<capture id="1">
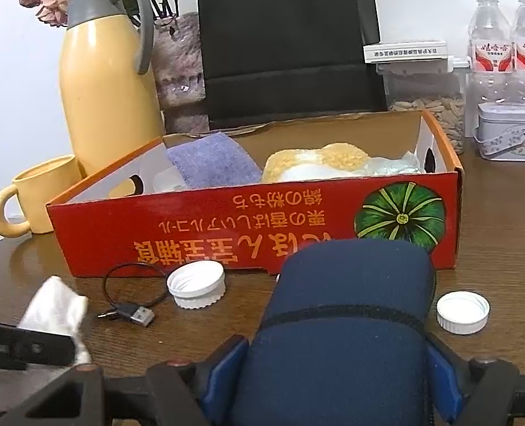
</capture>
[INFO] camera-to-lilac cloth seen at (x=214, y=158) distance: 408 mm
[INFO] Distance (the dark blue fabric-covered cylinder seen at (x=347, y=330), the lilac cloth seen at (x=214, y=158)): 307 mm
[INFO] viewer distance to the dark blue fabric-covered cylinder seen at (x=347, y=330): 123 mm
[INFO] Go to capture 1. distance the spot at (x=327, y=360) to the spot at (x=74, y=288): 294 mm
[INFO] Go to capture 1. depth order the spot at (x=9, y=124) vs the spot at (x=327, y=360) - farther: The spot at (x=9, y=124)
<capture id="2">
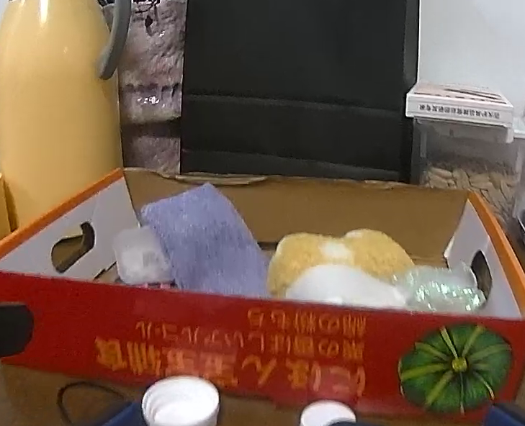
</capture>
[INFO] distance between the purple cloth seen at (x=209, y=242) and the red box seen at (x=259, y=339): 133 mm
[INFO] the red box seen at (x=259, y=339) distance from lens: 270 mm
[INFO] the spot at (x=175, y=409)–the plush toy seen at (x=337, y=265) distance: 128 mm
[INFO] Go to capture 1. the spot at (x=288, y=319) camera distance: 135 mm
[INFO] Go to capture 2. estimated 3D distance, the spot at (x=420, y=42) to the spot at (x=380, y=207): 252 mm
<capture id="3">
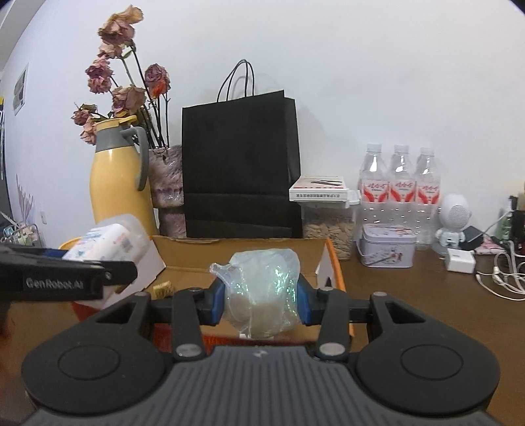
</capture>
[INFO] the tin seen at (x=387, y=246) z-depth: 403 mm
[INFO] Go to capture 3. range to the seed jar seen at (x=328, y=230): 449 mm
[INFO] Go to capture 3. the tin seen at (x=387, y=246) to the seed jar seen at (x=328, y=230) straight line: 117 mm
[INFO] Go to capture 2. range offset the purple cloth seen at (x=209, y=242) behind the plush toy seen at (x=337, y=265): 70 mm
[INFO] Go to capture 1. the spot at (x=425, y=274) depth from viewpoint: 151 mm
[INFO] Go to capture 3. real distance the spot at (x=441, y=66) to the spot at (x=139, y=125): 722 mm
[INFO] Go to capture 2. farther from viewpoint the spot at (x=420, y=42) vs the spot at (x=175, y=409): The spot at (x=420, y=42)
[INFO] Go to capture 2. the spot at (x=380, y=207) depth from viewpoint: 466 mm
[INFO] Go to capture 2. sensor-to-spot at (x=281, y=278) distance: 330 mm
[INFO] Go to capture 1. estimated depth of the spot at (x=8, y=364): 159 mm
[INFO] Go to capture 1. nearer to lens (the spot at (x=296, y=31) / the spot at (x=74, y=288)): The spot at (x=74, y=288)
